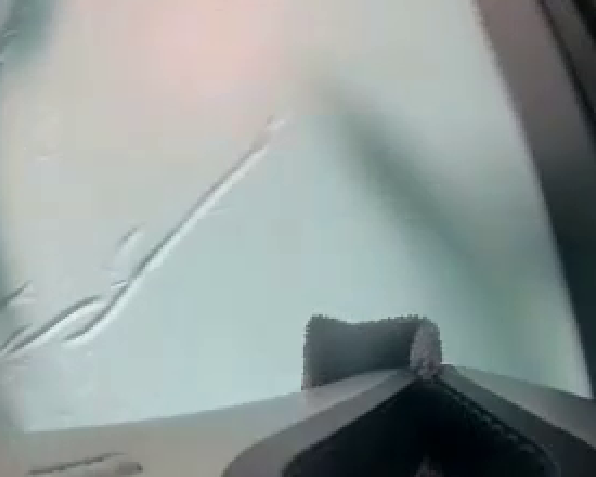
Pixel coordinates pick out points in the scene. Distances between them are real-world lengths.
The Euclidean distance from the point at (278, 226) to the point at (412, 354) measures 9.7 cm.
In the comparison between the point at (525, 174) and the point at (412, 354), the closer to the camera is the point at (412, 354).
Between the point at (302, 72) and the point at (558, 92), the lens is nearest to the point at (558, 92).
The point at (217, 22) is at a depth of 21.1 cm.
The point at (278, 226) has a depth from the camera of 17.5 cm.
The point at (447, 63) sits 17.8 cm from the camera.
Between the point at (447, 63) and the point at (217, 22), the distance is 15.9 cm.
